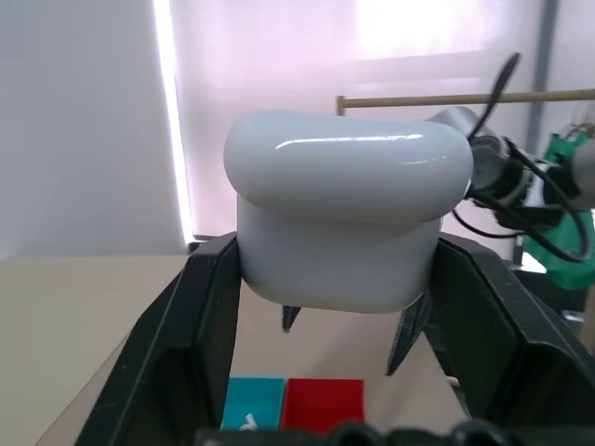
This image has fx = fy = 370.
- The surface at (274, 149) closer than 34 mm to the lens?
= no
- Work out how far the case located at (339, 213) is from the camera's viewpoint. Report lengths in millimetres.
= 79
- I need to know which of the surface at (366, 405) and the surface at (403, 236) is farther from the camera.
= surface at (366, 405)
